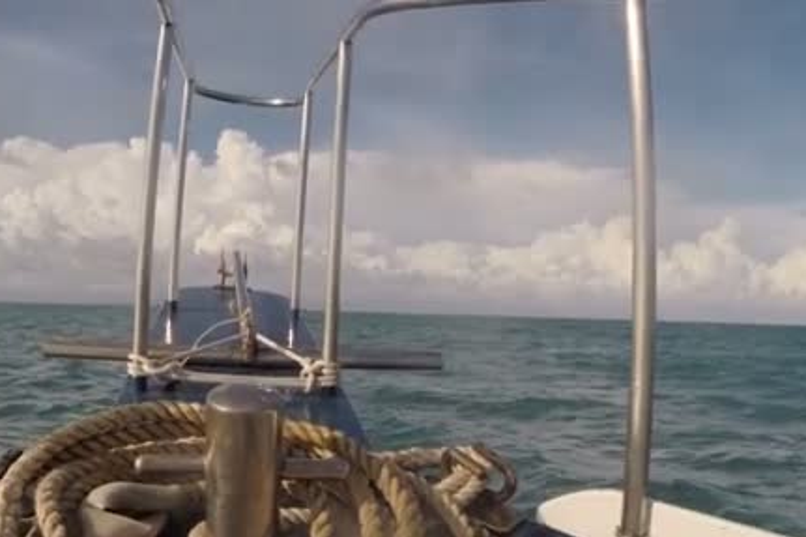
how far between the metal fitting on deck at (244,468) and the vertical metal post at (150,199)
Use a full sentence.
The metal fitting on deck at (244,468) and the vertical metal post at (150,199) are 1.2 m apart.
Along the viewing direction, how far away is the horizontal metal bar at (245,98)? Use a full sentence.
From the lens, the horizontal metal bar at (245,98) is about 4.1 m away.
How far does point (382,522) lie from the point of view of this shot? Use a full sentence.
In this image, the depth of point (382,522) is roughly 1.5 m.
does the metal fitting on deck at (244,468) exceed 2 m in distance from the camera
no
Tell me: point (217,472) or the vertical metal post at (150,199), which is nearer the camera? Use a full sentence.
Comparing point (217,472) with the vertical metal post at (150,199), the nearer to the camera is point (217,472).
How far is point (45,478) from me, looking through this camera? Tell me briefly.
Looking through the camera, point (45,478) is about 1.6 m away.
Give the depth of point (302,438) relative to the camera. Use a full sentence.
The estimated depth of point (302,438) from the camera is 1.6 m.
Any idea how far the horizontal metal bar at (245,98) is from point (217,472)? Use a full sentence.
From the horizontal metal bar at (245,98) to point (217,472) it is 2.9 m.
